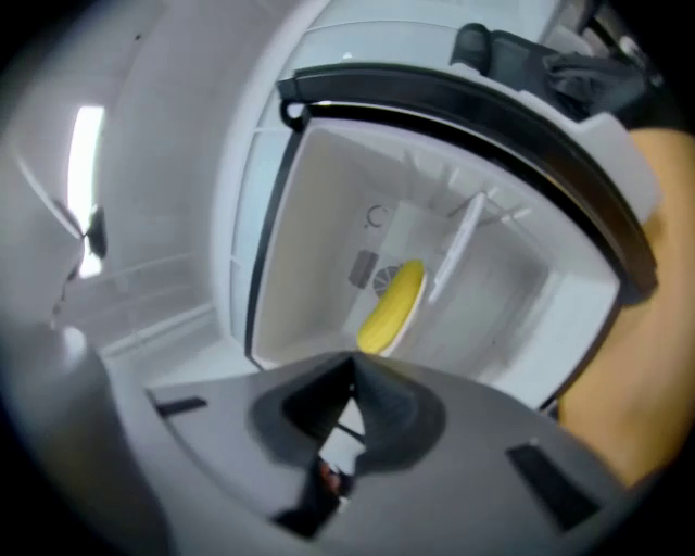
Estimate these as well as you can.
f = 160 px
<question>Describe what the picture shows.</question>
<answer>A wrist or gripper camera looks down past dark gripper fingers into a white, dark-rimmed bin with a divider and a long yellow object inside.</answer>
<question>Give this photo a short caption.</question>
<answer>Yellow object in a white bin</answer>
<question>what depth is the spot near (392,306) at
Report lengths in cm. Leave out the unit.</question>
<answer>20.2</answer>
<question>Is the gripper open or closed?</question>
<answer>The gripper looks mostly closed, with only a narrow gap between its fingers.</answer>
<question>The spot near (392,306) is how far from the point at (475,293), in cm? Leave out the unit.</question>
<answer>21.3</answer>
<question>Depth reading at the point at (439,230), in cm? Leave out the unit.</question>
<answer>29.0</answer>
